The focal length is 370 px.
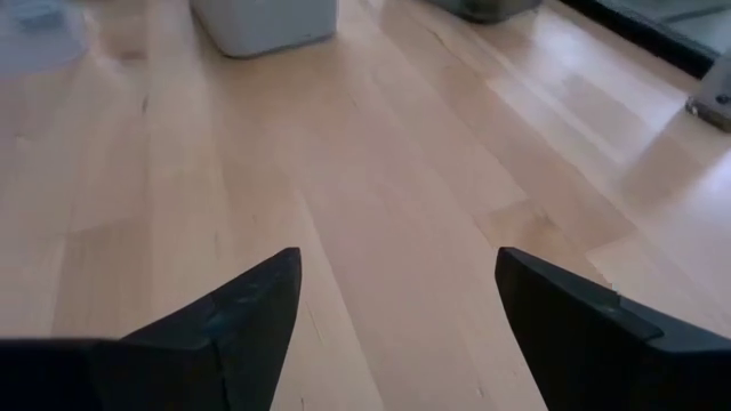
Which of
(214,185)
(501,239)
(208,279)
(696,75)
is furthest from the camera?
(696,75)

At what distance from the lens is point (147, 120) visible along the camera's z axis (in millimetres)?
299

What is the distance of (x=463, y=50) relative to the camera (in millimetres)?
379

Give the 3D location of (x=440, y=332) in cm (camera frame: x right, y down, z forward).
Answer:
(3.8, 6.5, 19.0)

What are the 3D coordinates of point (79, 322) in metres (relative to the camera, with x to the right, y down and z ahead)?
(-0.149, 0.060, 0.190)

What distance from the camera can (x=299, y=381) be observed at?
17.3 centimetres

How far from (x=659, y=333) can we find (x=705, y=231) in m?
0.24

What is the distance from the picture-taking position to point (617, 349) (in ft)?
0.21

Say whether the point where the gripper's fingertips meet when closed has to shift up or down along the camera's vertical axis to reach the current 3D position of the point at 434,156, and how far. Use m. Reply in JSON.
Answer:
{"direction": "up", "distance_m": 0.055}

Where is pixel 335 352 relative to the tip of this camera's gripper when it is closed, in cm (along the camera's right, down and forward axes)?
(-2.6, 5.3, 7.4)

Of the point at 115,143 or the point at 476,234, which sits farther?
the point at 115,143

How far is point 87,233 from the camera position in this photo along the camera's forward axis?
0.741 ft

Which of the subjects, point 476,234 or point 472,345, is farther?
point 476,234

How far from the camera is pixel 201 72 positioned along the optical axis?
0.35 m

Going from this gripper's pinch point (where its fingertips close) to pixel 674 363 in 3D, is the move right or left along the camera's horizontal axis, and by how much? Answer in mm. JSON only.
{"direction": "right", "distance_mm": 34}

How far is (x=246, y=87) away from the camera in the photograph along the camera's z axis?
33.1 centimetres

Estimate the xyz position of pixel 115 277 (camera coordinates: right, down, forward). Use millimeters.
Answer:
(-141, 40, 207)

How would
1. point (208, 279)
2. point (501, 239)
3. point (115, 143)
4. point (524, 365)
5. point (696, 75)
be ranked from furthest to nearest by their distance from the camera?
1. point (696, 75)
2. point (115, 143)
3. point (501, 239)
4. point (208, 279)
5. point (524, 365)

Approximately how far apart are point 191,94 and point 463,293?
280 millimetres

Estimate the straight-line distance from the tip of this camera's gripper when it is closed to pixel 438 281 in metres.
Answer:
0.11

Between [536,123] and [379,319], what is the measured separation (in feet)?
0.70

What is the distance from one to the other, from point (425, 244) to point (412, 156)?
0.255 ft

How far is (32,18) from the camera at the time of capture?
342 millimetres

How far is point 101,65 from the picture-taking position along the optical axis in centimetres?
35.3

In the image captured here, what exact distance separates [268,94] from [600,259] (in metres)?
0.28

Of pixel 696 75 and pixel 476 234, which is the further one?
pixel 696 75

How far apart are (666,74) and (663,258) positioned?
9.24 inches
